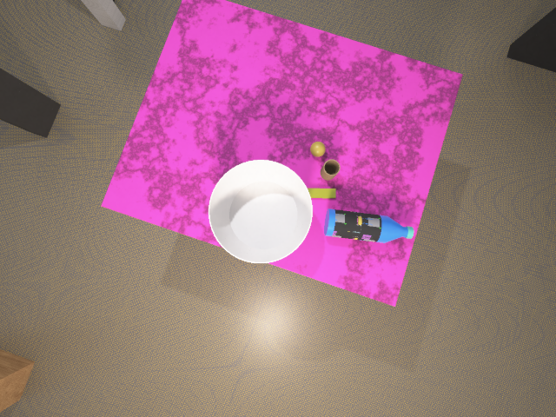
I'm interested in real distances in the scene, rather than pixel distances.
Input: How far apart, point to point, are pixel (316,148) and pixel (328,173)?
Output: 3in
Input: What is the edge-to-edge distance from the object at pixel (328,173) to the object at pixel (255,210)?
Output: 3in
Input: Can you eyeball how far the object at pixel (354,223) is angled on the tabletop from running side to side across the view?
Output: 7°
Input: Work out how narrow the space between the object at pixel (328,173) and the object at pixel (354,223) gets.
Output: 3in
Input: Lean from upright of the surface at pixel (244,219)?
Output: 90°
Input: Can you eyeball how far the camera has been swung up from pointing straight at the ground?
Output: 5°
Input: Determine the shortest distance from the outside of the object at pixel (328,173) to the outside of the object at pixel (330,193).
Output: 1in
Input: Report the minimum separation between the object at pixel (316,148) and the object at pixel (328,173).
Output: 1in
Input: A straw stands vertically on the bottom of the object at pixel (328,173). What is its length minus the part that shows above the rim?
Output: 2in
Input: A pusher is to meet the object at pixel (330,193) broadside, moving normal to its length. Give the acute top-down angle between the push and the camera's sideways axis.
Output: 88°
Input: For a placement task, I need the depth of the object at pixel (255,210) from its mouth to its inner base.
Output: 5in
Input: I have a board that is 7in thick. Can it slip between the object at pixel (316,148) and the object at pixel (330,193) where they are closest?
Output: nope
